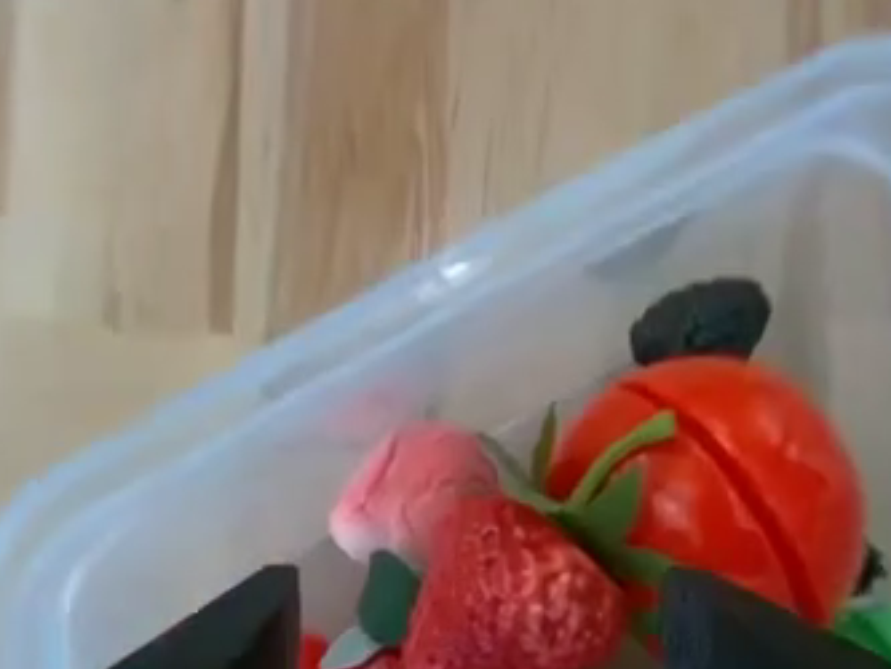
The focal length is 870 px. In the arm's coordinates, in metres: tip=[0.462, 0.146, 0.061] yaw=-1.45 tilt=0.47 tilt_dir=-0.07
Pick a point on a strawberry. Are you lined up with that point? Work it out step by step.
Strawberry: at (499, 600)
Going straight down, the gripper lands at: (480, 606)
Offset right in the picture: about 0.003 m
Offset up in the picture: about 0.001 m
Picture right, in the arm's axes = (cos(yaw), sin(yaw)) = (cos(-1.45), sin(-1.45)) = (0.121, -0.993)
Picture up, in the arm's axes = (-sin(yaw), cos(yaw)) = (0.993, 0.121)
Move = offset right * picture right + offset up * picture up = 0.003 * (0.121, -0.993) + 0.001 * (0.993, 0.121) = (0.001, -0.003) m
Target = tip + move = (0.462, 0.146) + (0.001, -0.003) = (0.463, 0.143) m
Distance to move = sqrt(0.001^2 + (-0.003)^2) = 0.003 m
Lined up (within 0.02 m)? 0.003 < 0.02, so yes
